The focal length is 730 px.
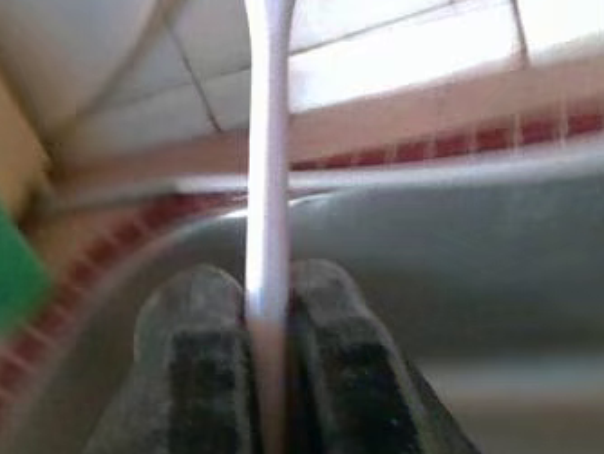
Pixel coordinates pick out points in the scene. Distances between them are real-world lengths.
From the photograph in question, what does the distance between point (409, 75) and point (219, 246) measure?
14.1cm

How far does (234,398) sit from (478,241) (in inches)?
12.24

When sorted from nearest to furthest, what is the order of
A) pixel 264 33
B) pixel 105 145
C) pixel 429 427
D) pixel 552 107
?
pixel 429 427 → pixel 264 33 → pixel 552 107 → pixel 105 145

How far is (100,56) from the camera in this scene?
460 mm

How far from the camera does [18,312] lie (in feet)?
1.197

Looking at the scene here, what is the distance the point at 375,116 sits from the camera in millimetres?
405

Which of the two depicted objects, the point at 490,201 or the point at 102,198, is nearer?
the point at 490,201

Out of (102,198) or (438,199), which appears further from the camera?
(102,198)

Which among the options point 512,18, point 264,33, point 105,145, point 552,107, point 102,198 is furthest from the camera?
point 105,145

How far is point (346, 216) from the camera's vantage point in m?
0.374

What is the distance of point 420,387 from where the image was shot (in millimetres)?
71

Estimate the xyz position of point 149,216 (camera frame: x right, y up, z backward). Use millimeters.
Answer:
(-90, 6, -417)

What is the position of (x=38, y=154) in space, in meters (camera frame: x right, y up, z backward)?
(-0.181, 0.050, -0.481)

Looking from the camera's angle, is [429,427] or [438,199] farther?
[438,199]

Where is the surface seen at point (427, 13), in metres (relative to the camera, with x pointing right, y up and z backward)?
(0.063, 0.111, -0.395)

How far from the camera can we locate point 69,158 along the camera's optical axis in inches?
20.05

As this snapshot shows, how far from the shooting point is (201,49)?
0.440m

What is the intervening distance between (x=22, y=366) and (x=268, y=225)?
0.299m

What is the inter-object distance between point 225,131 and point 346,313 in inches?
15.80

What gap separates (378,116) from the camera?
40.4 centimetres

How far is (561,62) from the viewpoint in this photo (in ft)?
1.234

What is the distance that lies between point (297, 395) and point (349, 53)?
36.5 cm

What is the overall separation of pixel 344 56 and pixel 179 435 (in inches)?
14.86
